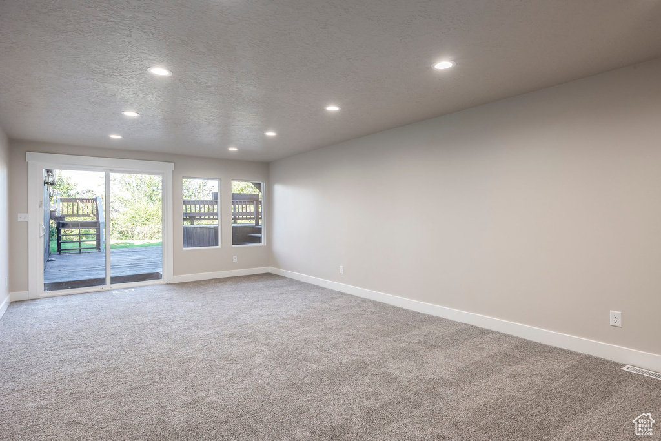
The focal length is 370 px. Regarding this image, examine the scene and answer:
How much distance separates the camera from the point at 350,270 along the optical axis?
5656 mm

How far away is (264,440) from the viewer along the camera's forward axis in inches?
77.4

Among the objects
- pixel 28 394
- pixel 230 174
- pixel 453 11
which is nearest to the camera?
pixel 453 11

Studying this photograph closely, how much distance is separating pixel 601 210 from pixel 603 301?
76cm

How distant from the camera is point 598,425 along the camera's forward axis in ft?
6.83

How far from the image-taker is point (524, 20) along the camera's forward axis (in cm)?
220

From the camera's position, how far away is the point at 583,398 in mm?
2383

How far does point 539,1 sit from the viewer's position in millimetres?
2002

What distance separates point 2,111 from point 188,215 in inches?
129

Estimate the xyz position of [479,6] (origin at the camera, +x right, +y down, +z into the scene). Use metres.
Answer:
(0.83, -1.19, 2.04)

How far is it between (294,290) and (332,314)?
146cm

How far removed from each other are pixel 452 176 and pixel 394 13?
7.97 ft

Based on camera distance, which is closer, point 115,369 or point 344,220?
point 115,369

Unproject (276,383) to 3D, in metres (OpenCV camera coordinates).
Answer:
(-0.39, 1.17, 2.63)

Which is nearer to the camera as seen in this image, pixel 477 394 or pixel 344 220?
pixel 477 394

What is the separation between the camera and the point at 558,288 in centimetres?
334

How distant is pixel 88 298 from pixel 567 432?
234 inches

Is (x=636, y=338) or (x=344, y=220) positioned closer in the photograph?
(x=636, y=338)

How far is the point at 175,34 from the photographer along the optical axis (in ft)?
7.58

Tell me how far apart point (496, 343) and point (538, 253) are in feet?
3.06

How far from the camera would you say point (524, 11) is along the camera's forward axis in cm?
210

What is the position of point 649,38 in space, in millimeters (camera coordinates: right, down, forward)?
(2106, -1201, 2428)

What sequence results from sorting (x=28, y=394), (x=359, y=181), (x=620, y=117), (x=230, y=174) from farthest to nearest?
(x=230, y=174)
(x=359, y=181)
(x=620, y=117)
(x=28, y=394)
